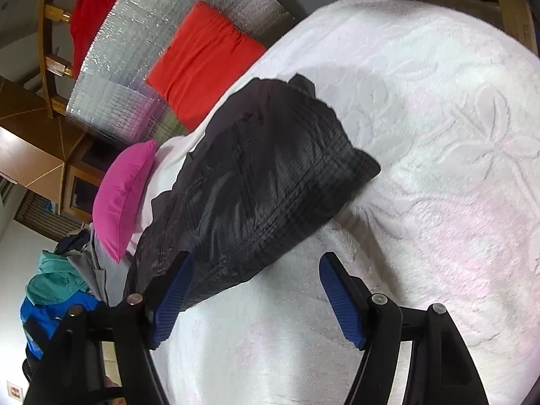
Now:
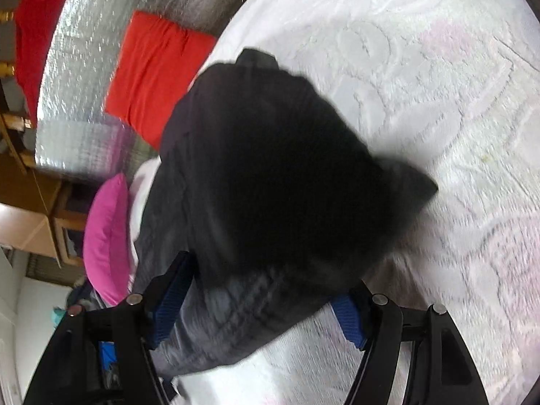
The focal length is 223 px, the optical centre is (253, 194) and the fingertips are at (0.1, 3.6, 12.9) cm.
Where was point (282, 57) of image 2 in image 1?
[318, 86]
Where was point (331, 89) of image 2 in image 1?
[344, 116]
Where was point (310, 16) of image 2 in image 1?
[345, 62]
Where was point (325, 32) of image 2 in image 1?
[352, 78]
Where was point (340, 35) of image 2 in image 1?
[360, 83]
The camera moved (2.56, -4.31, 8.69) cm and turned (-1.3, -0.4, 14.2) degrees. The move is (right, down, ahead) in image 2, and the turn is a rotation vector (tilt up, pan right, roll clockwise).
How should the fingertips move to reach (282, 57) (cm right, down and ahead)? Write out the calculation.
In image 1: (318, 86)
Lens distortion: too large to triangulate
Depth by eye ≈ 18.5 cm
Right of the camera ≈ 2.8 cm
Down from the camera ≈ -13.2 cm
From the fingertips = (right, down, depth) - fingertips = (2.8, -13.2, 18.5) - (0.1, 3.6, 12.9) = (2.7, -16.8, 5.6) cm
Would closing now pinch that exact spot? no
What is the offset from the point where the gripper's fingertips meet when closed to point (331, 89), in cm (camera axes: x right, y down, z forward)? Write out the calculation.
In image 1: (344, 116)
Lens distortion: too large to triangulate
Depth by eye ≈ 13.2 cm
Right of the camera ≈ 5.2 cm
Down from the camera ≈ -7.1 cm
From the fingertips = (right, down, depth) - fingertips = (5.2, -7.1, 13.2) - (0.1, 3.6, 12.9) = (5.1, -10.7, 0.3) cm
Would closing now pinch that exact spot? no
